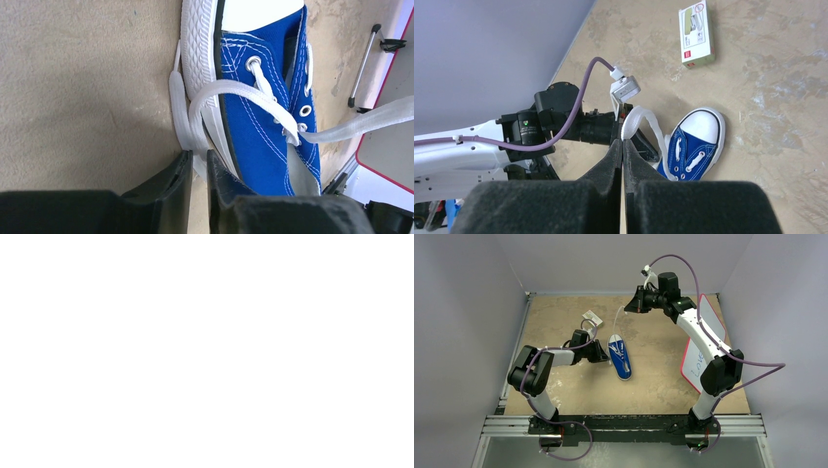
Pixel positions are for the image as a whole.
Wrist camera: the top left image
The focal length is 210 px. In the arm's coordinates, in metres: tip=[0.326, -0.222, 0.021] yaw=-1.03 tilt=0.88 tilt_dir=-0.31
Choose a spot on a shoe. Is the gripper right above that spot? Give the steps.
Shoe: pixel (259, 122)
Going straight down, the gripper lands at: (199, 154)
Offset right in the picture ~ 0.032 m
Offset up in the picture ~ 0.023 m
Picture right, in the arm's axes = (cos(yaw), sin(yaw)) = (cos(-1.03), sin(-1.03)) = (0.515, -0.857)
Picture up, in the arm's axes = (-sin(yaw), cos(yaw)) = (0.857, 0.515)
Move = offset right * picture right + offset up * picture up = 0.032 * (0.515, -0.857) + 0.023 * (0.857, 0.515) = (0.036, -0.016) m
Goal = tip + move = (0.326, -0.222) + (0.036, -0.016) = (0.362, -0.238) m
Length of the move = sqrt(0.036**2 + (-0.016)**2) = 0.039 m
Lined up (within 0.02 m)? 0.039 >= 0.02, so no
